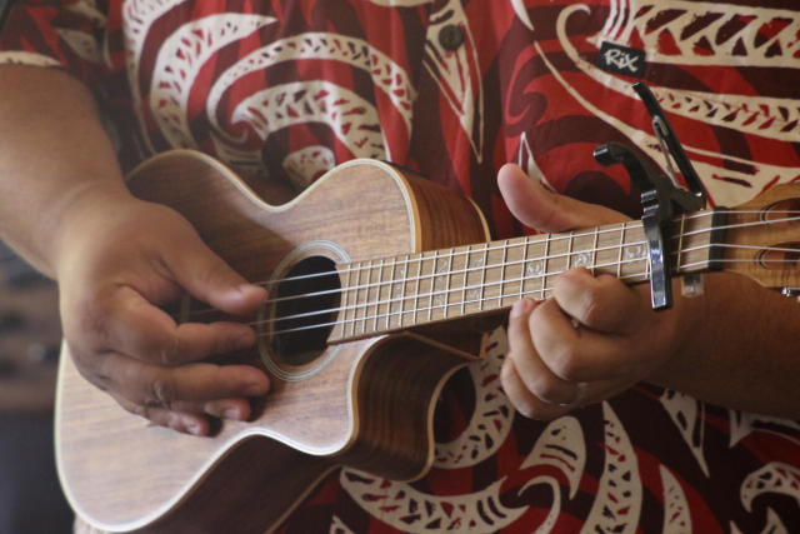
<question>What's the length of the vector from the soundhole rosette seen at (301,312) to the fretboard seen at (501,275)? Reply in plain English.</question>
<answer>Taking depth into account, the soundhole rosette seen at (301,312) and the fretboard seen at (501,275) are 17.2 cm apart.</answer>
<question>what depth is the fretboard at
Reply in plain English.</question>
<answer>The fretboard sits 60.1 cm from the camera.</answer>
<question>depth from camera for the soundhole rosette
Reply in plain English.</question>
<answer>The soundhole rosette lies at roughly 72.3 cm from the camera.</answer>
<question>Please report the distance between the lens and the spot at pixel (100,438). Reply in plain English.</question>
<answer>In camera coordinates, the spot at pixel (100,438) has a depth of 80.9 cm.</answer>
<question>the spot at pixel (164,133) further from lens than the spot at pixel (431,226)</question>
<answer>yes</answer>
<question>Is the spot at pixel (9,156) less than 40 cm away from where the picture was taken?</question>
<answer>no</answer>
